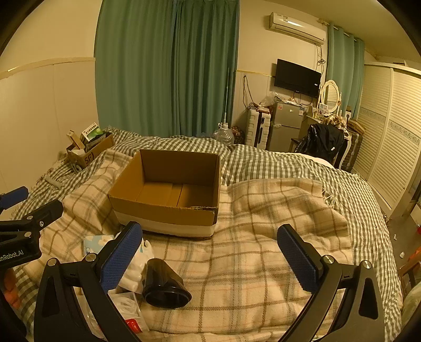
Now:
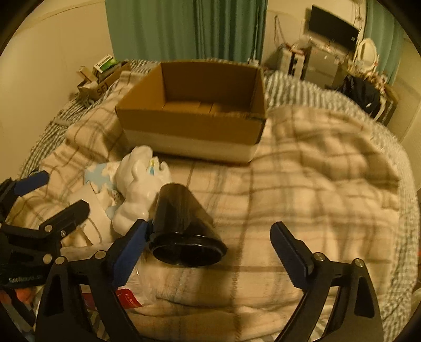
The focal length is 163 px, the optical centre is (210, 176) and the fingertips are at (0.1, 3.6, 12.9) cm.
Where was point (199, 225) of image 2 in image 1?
[173, 282]
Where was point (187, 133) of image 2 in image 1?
[162, 219]
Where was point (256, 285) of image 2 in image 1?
[216, 318]
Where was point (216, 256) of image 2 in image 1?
[185, 300]
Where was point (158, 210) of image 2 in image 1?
[148, 274]
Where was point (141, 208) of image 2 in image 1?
[137, 273]
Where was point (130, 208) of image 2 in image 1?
[130, 273]
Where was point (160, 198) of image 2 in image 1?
[148, 267]
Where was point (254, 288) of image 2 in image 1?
[215, 320]
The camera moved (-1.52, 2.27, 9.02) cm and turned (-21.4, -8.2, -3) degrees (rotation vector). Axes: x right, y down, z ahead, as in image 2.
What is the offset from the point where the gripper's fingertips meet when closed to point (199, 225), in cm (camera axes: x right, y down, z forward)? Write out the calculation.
Match in image 1: (173, 282)
Lens distortion: too large to triangulate
Estimated depth: about 10.4 cm
Right of the camera = (x - centre x) * depth / focal length = (199 - 210) * 10.4 / 163 = -0.7 cm
Down from the camera = (y - centre y) * depth / focal length = (225 - 176) * 10.4 / 163 = 3.1 cm
Offset = (right, down, depth) - fingertips = (-0.7, 3.1, 10.4) - (0.1, 3.6, 12.9) = (-0.8, -0.5, -2.5) cm
Between the fingers? maybe
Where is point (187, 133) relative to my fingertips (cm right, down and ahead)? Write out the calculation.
Match in image 1: (162, 219)
Lens distortion: too large to triangulate
Estimated depth: about 21.5 cm
Right of the camera = (x - centre x) * depth / focal length = (187 - 210) * 21.5 / 163 = -3.0 cm
Down from the camera = (y - centre y) * depth / focal length = (133 - 176) * 21.5 / 163 = -5.7 cm
Offset = (right, down, depth) - fingertips = (-3.0, -5.7, 21.5) - (0.1, 3.6, 12.9) = (-3.1, -9.3, 8.6) cm
Between the fingers? no
